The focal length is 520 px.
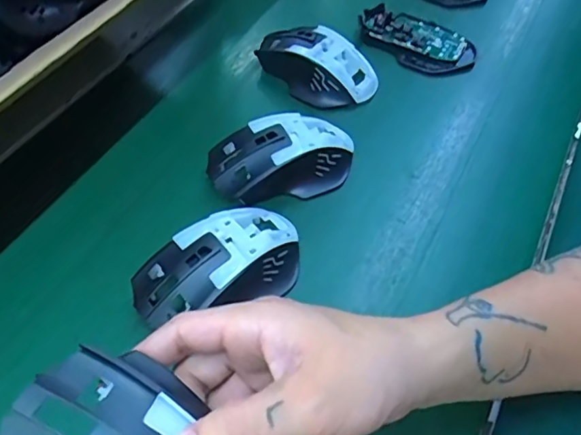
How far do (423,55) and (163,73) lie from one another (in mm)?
263

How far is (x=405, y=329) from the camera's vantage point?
0.751 feet

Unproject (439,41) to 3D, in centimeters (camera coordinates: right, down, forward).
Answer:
(14.3, -17.0, 49.7)

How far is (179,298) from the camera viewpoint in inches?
12.43

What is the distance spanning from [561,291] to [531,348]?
40 millimetres

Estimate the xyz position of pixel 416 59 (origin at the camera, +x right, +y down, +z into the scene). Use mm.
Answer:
(119, -149, 488)

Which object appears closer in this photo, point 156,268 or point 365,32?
point 156,268

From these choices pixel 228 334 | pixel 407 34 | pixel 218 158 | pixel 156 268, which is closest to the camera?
pixel 228 334

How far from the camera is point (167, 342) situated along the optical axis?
0.236 m

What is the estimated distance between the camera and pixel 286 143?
14.94 inches

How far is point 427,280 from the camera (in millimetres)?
350

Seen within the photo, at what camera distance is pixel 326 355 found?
210mm

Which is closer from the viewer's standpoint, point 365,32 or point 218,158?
point 218,158

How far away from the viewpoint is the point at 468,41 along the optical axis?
1.633ft

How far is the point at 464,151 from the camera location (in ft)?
1.393

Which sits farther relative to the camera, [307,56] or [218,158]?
[307,56]

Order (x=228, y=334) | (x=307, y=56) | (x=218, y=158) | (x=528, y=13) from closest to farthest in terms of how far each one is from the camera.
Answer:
(x=228, y=334) → (x=218, y=158) → (x=307, y=56) → (x=528, y=13)

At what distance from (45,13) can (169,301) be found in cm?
23.7

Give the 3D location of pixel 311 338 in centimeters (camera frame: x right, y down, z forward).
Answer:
(0.9, 5.1, 21.7)

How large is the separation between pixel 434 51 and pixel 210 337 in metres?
0.378

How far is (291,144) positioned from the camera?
380 mm

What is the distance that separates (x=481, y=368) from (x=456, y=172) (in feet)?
0.690

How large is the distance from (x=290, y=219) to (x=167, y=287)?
0.105m
